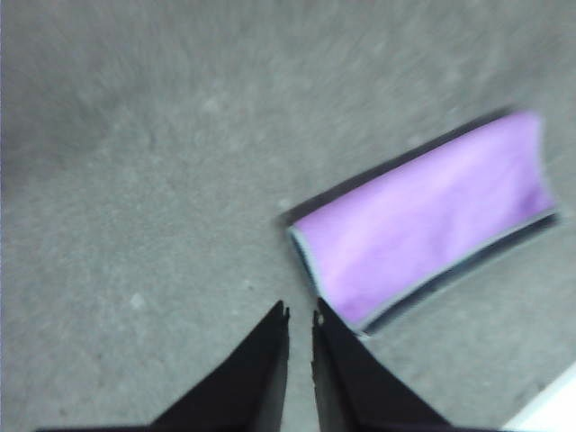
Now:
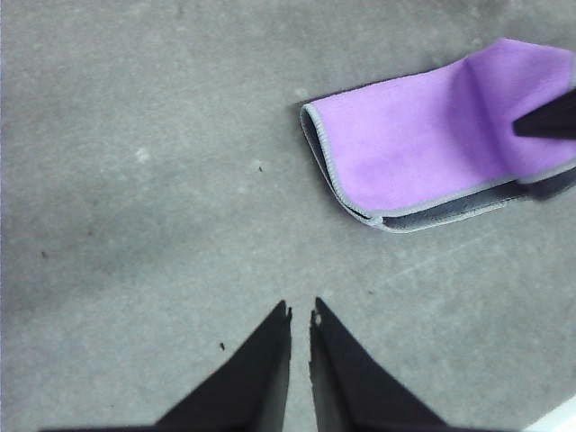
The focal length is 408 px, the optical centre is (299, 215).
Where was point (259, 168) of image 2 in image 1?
[249, 288]
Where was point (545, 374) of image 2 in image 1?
[492, 405]
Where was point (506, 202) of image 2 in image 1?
[472, 270]
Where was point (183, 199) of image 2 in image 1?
[181, 334]
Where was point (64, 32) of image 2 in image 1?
[31, 188]
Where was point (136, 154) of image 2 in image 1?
[131, 301]
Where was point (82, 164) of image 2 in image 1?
[80, 323]
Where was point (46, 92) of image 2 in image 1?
[28, 258]
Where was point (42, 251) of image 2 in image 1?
[60, 410]
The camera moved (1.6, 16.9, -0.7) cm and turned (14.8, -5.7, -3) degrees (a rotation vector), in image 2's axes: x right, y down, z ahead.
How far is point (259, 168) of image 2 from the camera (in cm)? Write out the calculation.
In image 1: (249, 288)
Lens distortion: small
With the camera's turn undone = (249, 288) rotated by (-14.8, 5.7, 3) degrees = (281, 402)
Shift in y = 402 - 168 = 234 px
Pixels from centre = 402 - 215 = 187 px
Depth = (focal length · move down - pixels from centre · move ahead) / shift = (408 · 16.9 - 187 · (-0.7)) / 234 = (6895.2 - (-130.9)) / 234 = 7026.1 / 234 = 30.0 cm
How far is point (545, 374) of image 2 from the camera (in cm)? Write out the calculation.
In image 1: (492, 405)
Lens distortion: small
With the camera's turn undone = (492, 405) rotated by (-14.8, 5.7, 3) degrees = (572, 587)
Shift in y = 587 - 374 = 213 px
Pixels from centre = 587 - 215 = 372 px
Depth = (focal length · move down - pixels from centre · move ahead) / shift = (408 · 16.9 - 372 · (-0.7)) / 213 = (6895.2 - (-260.4)) / 213 = 7155.6 / 213 = 33.6 cm
